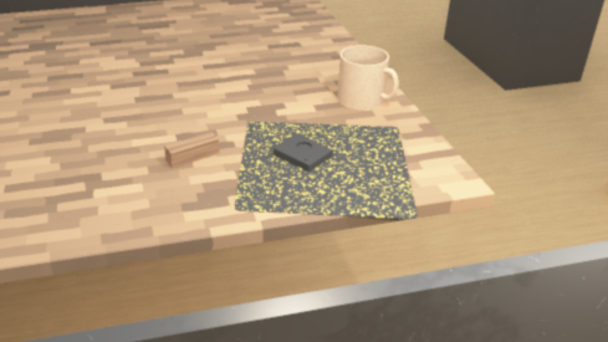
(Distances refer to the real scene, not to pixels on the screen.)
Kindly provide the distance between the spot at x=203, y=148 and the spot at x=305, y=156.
0.172 m.
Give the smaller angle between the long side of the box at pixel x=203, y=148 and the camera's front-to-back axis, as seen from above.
54 degrees.
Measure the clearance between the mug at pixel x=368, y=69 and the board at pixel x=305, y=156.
0.159 m.
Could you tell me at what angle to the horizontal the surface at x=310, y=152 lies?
6 degrees.
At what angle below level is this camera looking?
35 degrees.
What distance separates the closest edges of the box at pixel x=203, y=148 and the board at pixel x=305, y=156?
0.091 m.
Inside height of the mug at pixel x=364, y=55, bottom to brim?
0.087 m.
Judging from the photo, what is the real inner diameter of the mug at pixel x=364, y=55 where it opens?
0.086 m.
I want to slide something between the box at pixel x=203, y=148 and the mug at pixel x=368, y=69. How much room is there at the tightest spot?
0.287 m.
